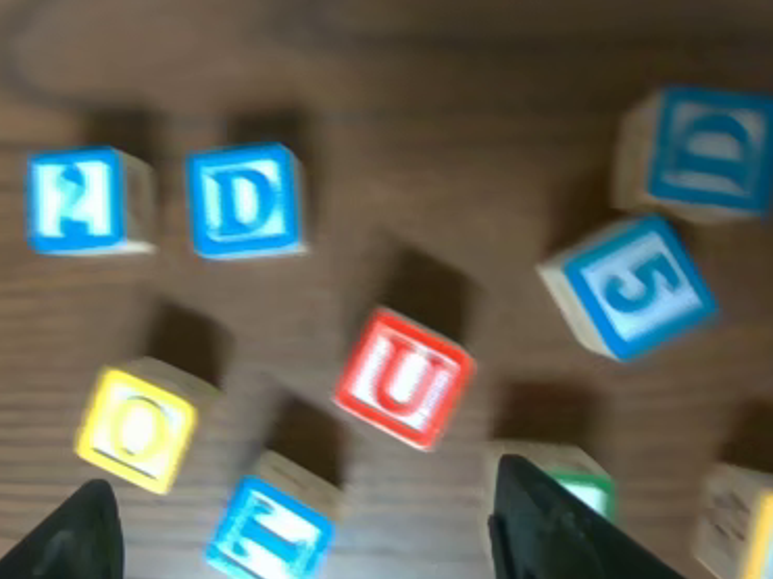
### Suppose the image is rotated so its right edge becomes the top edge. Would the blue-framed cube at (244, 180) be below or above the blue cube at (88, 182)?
above

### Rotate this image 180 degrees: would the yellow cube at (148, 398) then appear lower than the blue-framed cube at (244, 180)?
no

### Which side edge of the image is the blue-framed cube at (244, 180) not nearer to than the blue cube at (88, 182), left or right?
left

